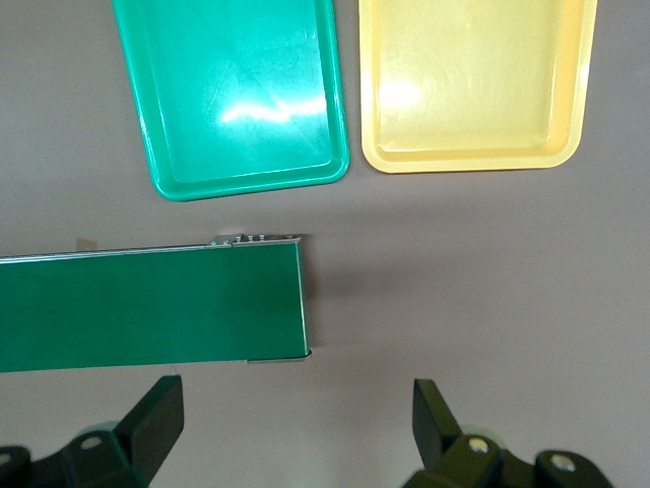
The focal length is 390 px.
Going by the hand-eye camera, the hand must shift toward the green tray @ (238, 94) up.
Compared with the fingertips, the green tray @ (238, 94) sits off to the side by 10 cm left.
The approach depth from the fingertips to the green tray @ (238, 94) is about 36 cm.
